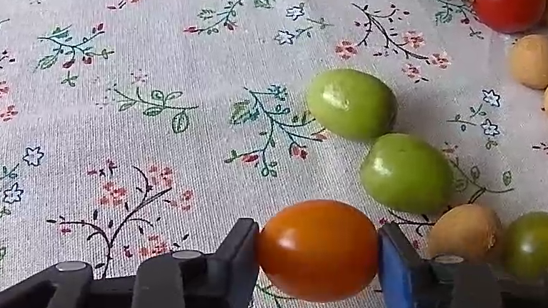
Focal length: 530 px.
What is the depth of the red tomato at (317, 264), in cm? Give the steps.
Actual size ≈ 2.9 cm
Endpoints: (317, 200), (317, 301)
Size in pixels = 301 - 200 = 101 px
Distance = focal length × actual size / size in pixels = 530 × 2.9 / 101 = 15.2 cm
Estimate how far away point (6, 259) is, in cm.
16.5
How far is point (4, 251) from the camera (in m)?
0.167
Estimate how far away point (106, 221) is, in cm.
18.1
